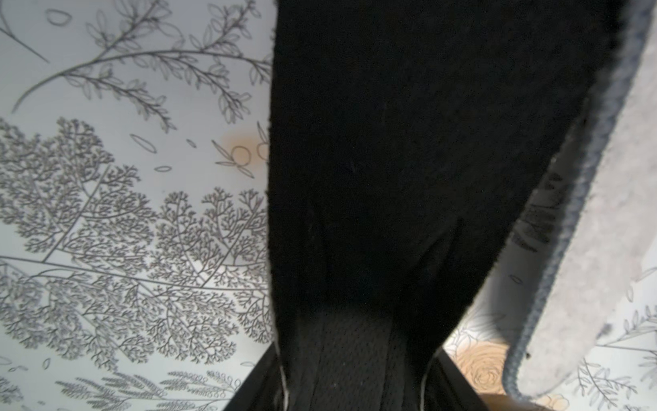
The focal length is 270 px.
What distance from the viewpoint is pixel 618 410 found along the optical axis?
13.6 cm

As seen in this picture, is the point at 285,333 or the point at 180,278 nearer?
the point at 285,333

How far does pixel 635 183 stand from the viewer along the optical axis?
0.222 feet

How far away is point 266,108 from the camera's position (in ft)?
0.302

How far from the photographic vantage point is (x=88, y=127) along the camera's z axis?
0.098 m

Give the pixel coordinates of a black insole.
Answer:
(420,122)

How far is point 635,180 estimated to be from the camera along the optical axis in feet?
0.220

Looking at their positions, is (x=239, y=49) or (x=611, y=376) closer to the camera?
(x=239, y=49)

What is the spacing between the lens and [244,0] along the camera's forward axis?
0.267 feet

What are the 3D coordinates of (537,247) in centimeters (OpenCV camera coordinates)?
(8.5, 1.6, 10.4)

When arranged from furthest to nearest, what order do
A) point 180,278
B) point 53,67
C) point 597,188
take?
point 180,278 → point 53,67 → point 597,188

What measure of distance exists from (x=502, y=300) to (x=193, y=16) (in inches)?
5.99

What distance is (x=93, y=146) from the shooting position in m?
0.101

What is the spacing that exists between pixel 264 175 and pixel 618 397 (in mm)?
205

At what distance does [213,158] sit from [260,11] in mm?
47

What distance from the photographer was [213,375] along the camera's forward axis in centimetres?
13.8

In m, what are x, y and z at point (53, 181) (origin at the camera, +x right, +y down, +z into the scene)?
(-0.099, -0.008, 0.106)

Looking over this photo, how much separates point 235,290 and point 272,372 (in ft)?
0.155
